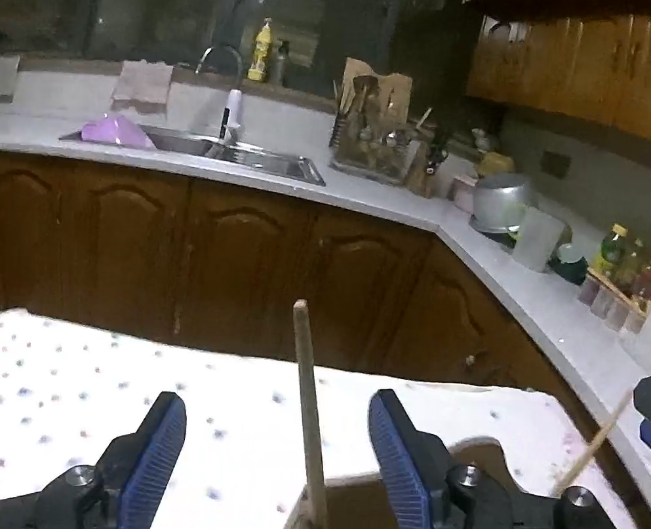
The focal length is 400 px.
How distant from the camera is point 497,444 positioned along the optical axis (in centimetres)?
16.0

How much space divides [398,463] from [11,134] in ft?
4.634

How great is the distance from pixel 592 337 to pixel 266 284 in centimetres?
89.7

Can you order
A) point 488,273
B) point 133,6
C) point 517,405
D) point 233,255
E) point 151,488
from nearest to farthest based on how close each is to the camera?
point 151,488, point 517,405, point 488,273, point 233,255, point 133,6

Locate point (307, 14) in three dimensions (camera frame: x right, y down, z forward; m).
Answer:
(-0.045, -1.081, 1.510)

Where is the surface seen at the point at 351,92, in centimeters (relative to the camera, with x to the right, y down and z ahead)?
(10.7, -62.3, 137.2)

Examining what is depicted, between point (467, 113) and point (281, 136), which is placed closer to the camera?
point (281, 136)

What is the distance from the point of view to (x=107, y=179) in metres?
0.989

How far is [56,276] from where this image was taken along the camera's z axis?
107.3 centimetres

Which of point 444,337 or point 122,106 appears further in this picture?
point 122,106

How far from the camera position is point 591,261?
1.164 m

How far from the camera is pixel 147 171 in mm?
1004

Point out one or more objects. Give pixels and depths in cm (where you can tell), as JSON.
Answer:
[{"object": "brown wooden chopstick", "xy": [310, 423], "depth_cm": 13.6}, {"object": "paler chopstick", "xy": [594, 448], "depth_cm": 17.3}, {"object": "cloth-covered table", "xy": [44, 390], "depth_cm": 30.0}, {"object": "metal pot", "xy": [500, 200], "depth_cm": 117.6}, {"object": "utensil rack", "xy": [379, 141], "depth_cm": 143.3}, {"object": "L-shaped white counter", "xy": [379, 193]}]

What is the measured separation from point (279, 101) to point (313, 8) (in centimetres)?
49.7

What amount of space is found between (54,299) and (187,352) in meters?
1.005

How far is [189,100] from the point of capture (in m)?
1.433

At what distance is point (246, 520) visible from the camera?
0.867 ft

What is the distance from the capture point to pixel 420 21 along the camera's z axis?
1576 millimetres
